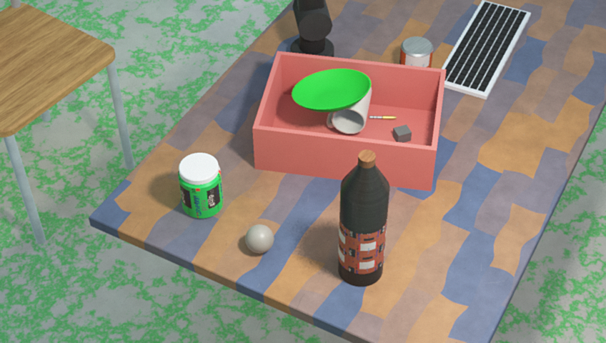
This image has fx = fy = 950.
Prompt: How far is pixel column 533, row 281 from me, looking through this camera?
Response: About 2.68 m

Prompt: Determine whether the jar @ column 200, row 185 is positioned at a distance of less than 0.9 m from the camera. Write 1 for yes and 0 for no.
Response: 0

Prompt: Estimate depth: the bowl @ column 331, row 90.
Response: About 2.10 m

Prompt: Is it the case that the keyboard @ column 484, row 48 is closer to the camera than the ball @ column 259, row 239? Write 1 for yes and 0 for no.
Response: 0

Prompt: depth of pixel column 164, row 121
Response: About 3.16 m

Prompt: Is pixel column 280, row 4 nearer the camera than pixel column 215, row 123, or is it the reverse?
Response: Pixel column 215, row 123

